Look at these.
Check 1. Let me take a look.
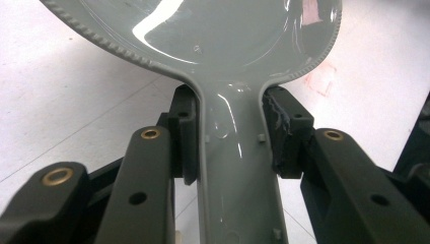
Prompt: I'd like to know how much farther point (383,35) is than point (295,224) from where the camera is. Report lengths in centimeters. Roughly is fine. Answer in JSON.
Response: {"result_cm": 12}

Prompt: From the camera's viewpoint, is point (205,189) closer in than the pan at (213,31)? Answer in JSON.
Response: {"result": true}

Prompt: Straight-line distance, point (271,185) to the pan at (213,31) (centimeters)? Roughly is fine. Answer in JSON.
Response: {"result_cm": 9}

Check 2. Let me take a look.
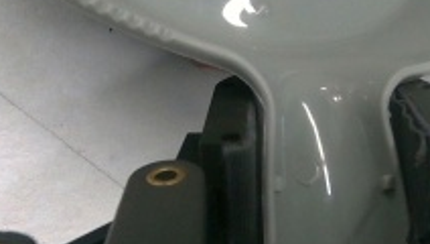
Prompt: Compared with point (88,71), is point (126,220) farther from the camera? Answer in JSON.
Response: {"result": false}

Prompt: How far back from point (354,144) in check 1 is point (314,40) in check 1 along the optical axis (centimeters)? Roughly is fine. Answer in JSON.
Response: {"result_cm": 6}

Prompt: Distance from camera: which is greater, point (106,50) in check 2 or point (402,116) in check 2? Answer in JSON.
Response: {"result": "point (106,50) in check 2"}

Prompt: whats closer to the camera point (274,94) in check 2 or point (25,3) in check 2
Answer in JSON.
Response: {"result": "point (274,94) in check 2"}

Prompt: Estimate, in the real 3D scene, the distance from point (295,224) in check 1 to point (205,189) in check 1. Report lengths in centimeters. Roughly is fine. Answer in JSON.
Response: {"result_cm": 11}

